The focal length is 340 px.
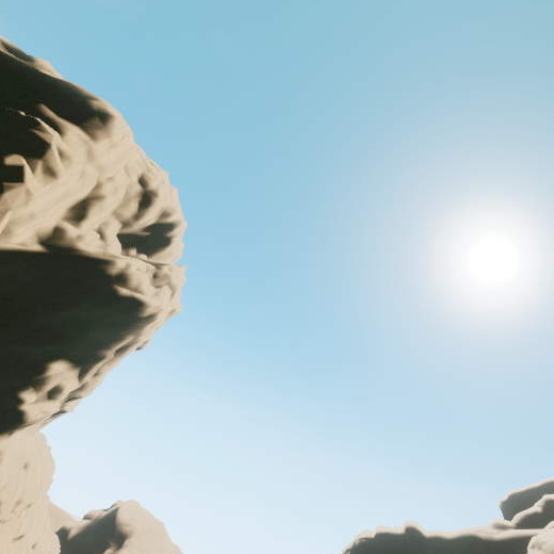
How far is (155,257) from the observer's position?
122ft

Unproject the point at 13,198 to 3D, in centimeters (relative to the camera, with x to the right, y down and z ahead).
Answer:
(-1517, -461, 2079)

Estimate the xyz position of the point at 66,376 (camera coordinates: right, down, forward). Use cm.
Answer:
(-1855, 878, 3198)

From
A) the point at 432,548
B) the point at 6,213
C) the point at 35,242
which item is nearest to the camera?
the point at 6,213

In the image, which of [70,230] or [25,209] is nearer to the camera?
[25,209]

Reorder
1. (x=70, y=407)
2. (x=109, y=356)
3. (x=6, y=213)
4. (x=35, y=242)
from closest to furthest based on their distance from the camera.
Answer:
(x=6, y=213) < (x=35, y=242) < (x=109, y=356) < (x=70, y=407)

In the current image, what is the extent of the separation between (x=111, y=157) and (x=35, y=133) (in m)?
5.87

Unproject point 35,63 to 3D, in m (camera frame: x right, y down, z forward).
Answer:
(-16.28, -14.60, 24.04)

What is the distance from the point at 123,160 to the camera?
28.1 meters

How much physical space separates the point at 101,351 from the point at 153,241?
11548 millimetres

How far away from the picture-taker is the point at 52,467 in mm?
56028

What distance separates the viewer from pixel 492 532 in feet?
112

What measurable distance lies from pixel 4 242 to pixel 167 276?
43.3 ft

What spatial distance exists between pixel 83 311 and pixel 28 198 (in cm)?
1055

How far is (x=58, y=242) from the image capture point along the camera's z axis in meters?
25.9

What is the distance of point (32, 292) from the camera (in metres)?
26.1

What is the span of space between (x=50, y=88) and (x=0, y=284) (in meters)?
13.6

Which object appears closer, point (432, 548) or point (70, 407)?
point (432, 548)

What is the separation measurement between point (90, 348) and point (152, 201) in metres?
14.5

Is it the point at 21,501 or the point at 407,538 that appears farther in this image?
the point at 407,538

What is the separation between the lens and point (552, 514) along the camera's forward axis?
3571 centimetres

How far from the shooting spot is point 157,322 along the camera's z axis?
35.3 meters

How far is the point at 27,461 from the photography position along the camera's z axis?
39313mm
